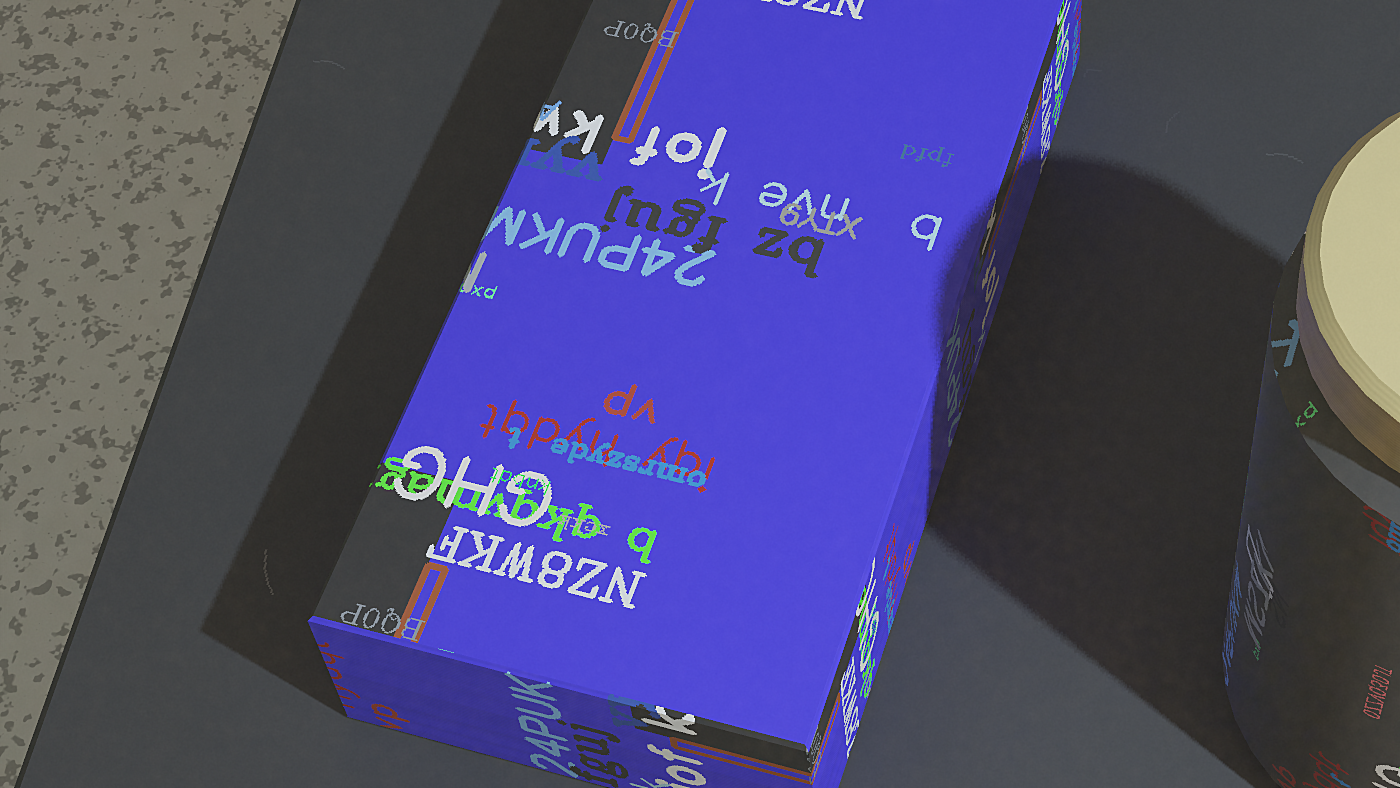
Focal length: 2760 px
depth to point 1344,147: 0.541 metres
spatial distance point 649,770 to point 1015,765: 0.063 metres
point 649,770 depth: 0.465 metres
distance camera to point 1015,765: 0.474 metres
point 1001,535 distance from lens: 0.499 metres
